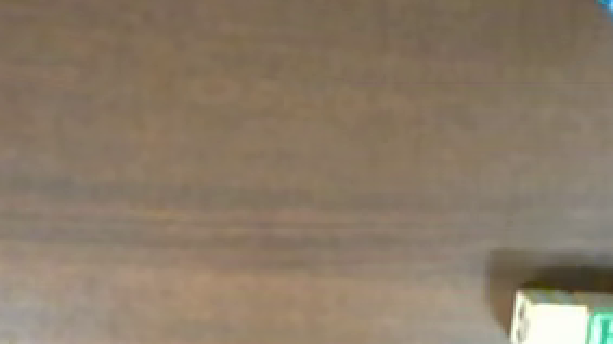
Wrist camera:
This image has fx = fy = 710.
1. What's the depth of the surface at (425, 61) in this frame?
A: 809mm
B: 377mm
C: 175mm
B
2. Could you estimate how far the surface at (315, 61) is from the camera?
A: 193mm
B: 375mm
B
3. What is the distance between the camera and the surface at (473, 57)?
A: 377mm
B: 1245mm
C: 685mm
A
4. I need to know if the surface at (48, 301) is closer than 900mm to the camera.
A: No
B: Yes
B
